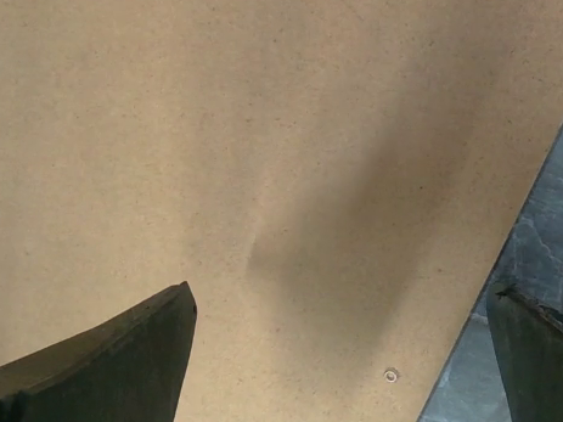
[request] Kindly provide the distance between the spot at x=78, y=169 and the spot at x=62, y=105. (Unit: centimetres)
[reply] 2.3 cm.
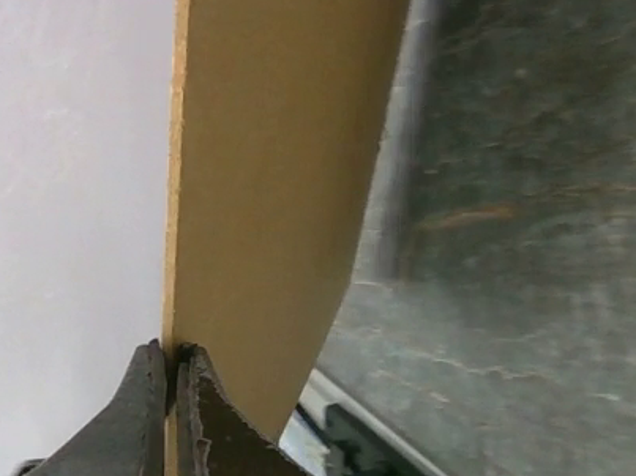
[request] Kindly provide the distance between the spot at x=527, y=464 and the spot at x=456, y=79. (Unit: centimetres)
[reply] 20.1 cm.
